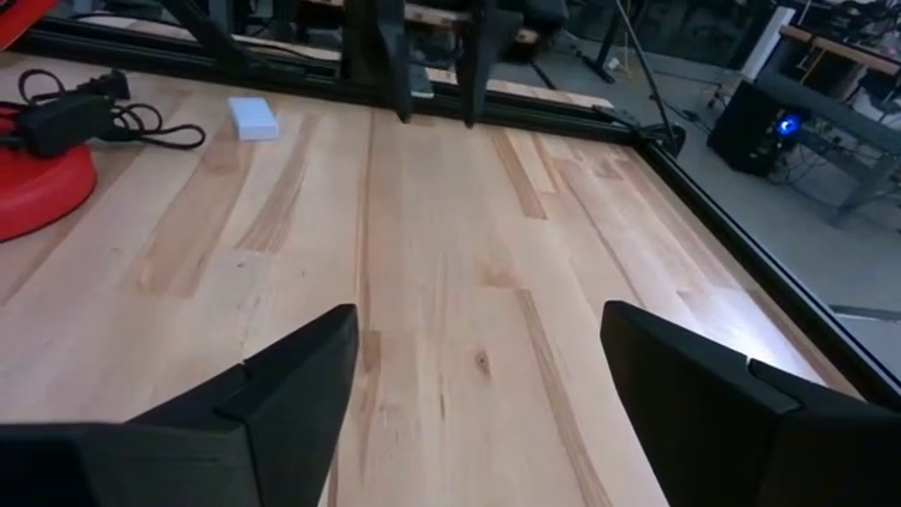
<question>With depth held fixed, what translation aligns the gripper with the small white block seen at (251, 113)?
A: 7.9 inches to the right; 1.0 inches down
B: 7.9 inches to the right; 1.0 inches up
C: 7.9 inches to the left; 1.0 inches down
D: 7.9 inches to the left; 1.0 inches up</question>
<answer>D</answer>
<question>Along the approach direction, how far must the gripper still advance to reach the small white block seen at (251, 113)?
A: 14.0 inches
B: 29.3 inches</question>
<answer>A</answer>
